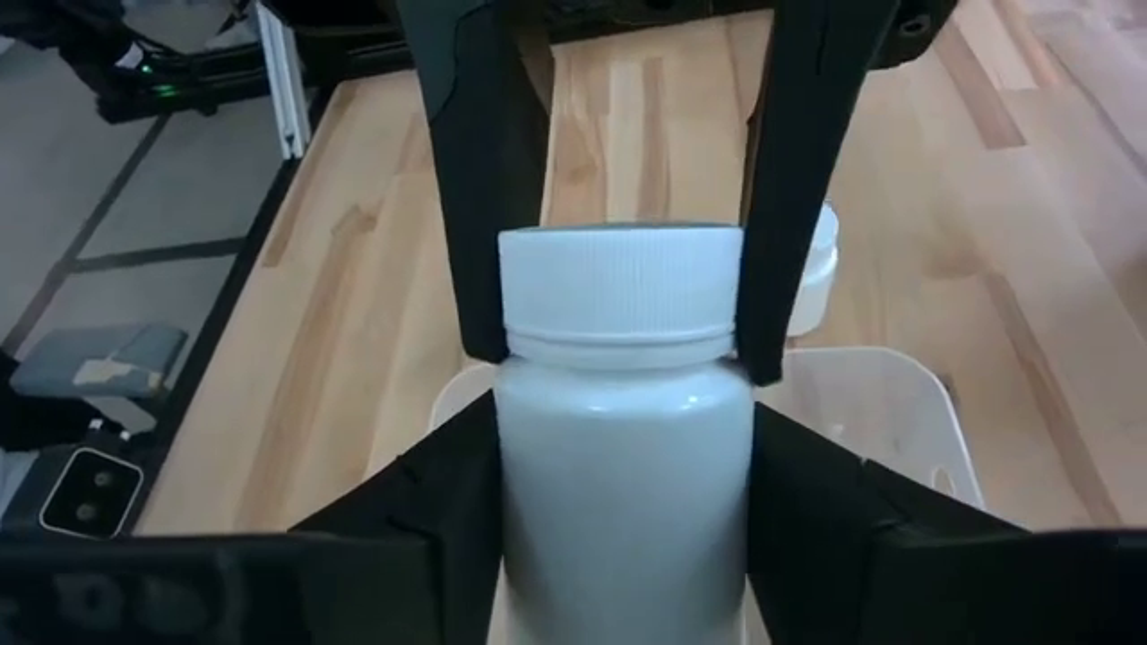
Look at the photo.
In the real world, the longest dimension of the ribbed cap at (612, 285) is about 3.1 centimeters.
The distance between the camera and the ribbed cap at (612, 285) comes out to 7.0 centimeters.
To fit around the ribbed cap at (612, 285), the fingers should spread 1.4 centimeters.
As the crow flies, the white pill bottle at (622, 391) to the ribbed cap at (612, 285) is 1.3 centimeters.
